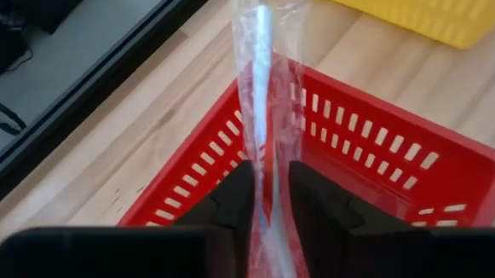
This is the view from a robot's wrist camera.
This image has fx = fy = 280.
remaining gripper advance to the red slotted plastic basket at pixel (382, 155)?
2.3 centimeters

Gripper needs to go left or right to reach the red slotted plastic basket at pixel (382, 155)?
right

